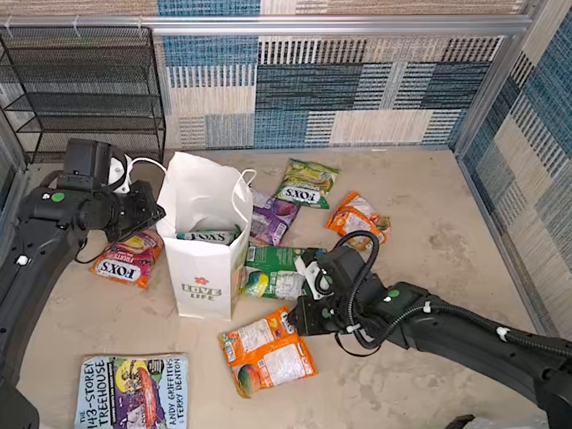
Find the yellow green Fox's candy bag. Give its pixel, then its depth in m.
(304, 183), 1.124 m
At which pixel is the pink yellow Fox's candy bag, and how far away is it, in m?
(132, 259), 0.981 m
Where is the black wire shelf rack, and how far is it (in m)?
(56, 85), 1.105 m
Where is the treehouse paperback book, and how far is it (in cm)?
(117, 395), 81.4 cm
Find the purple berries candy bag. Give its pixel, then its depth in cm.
(272, 218), 106.9 cm
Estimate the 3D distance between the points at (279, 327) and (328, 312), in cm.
15.1
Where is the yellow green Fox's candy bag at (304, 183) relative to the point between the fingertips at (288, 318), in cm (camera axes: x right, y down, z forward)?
7.6, -26.1, 26.3
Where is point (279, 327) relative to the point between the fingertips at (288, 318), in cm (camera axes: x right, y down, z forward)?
-1.7, 1.8, 0.2
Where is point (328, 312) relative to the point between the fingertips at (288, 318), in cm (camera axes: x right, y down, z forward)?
4.7, -4.1, -12.2
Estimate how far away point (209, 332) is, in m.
0.924
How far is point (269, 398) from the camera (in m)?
0.831
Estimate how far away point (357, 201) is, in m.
1.099
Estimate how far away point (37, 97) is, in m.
1.120
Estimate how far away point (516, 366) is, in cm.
48.3
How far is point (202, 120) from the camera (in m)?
1.203
